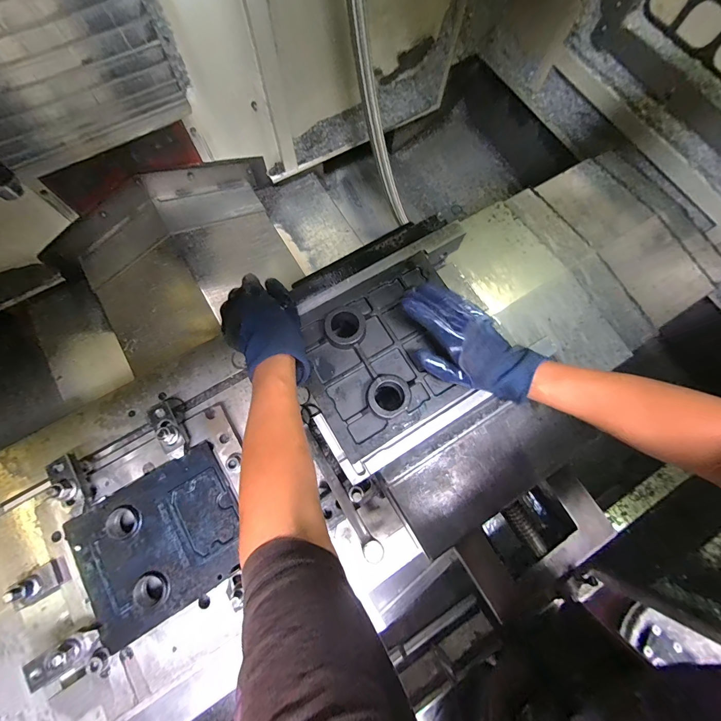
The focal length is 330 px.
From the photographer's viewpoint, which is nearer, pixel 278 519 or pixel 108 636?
pixel 278 519

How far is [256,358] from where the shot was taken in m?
0.420

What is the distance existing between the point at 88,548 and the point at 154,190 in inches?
37.26

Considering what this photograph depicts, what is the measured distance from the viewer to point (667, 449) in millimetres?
309

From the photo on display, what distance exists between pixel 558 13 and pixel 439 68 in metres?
0.348

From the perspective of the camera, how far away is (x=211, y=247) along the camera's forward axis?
101.1 cm

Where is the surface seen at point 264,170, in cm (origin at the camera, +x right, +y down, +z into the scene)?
(-32.4, -63.8, 112.0)

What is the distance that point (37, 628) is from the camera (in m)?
0.534

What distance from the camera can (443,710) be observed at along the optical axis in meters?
0.641

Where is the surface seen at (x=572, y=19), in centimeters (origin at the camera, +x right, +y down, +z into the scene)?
(55.1, -88.6, 86.7)

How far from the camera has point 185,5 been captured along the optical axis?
2.258 ft

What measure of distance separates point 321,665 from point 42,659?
1.850ft

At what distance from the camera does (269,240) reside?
1036 mm

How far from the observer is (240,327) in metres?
0.433

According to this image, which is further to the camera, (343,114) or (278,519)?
(343,114)

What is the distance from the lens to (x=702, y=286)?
3.019 feet

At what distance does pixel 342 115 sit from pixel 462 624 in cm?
152.1

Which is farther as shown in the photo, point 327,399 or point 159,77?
point 159,77

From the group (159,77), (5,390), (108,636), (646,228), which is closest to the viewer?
(108,636)

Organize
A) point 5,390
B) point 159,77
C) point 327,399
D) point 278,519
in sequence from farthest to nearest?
1. point 5,390
2. point 159,77
3. point 327,399
4. point 278,519

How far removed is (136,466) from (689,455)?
2.422 feet

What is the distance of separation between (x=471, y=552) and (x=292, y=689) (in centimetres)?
36.4

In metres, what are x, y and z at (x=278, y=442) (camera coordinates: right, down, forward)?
(-0.075, 0.075, 0.307)
